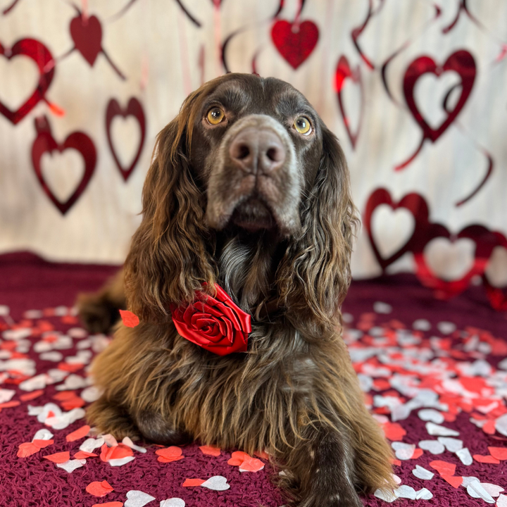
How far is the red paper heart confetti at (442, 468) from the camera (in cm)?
45.2
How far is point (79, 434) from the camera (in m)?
0.463
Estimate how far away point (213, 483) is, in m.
0.402
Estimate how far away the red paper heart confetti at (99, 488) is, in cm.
39.1
